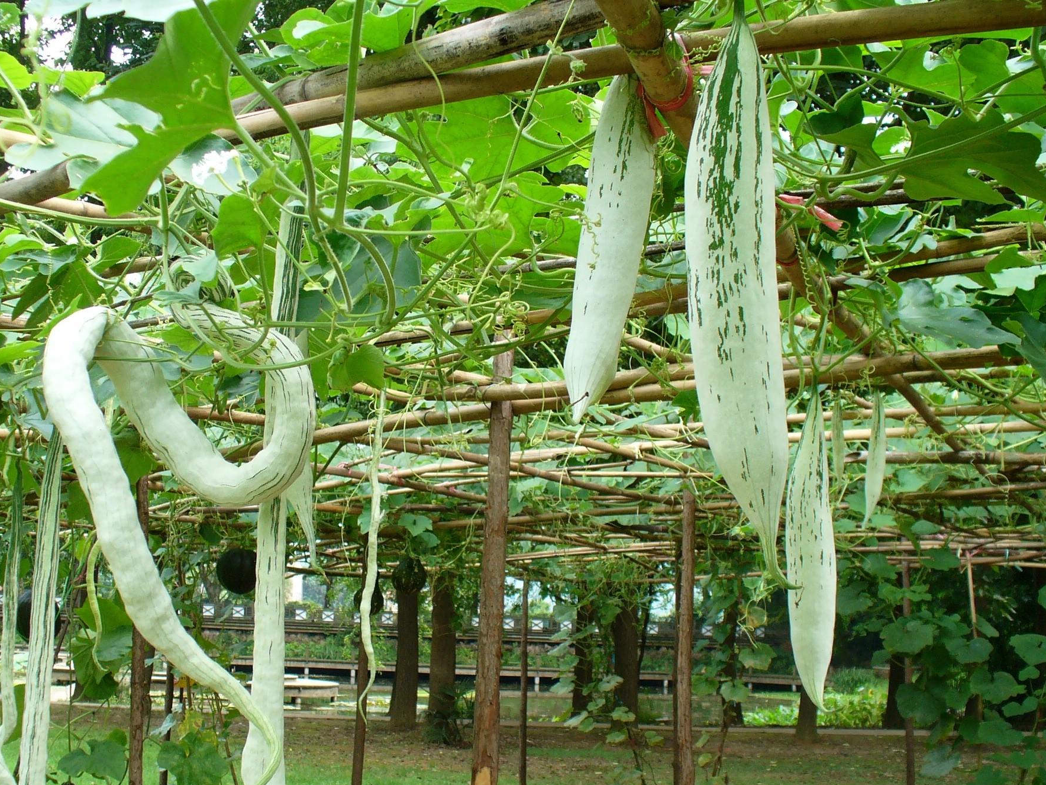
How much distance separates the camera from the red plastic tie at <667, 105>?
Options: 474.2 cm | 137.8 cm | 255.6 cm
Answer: 137.8 cm
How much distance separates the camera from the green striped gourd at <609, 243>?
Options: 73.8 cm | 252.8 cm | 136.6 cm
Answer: 136.6 cm
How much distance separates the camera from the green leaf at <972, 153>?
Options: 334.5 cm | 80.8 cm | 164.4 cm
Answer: 164.4 cm
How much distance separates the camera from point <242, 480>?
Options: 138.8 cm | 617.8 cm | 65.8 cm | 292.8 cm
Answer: 138.8 cm
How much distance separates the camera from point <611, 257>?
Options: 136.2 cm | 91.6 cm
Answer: 136.2 cm
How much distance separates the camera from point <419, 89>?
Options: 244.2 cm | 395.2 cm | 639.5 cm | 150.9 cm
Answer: 150.9 cm
